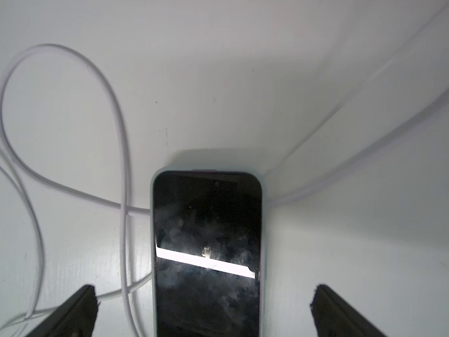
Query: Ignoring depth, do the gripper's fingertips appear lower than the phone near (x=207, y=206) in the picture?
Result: Yes.
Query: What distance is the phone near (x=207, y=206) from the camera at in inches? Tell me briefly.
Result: From the lens, the phone near (x=207, y=206) is about 6 in away.
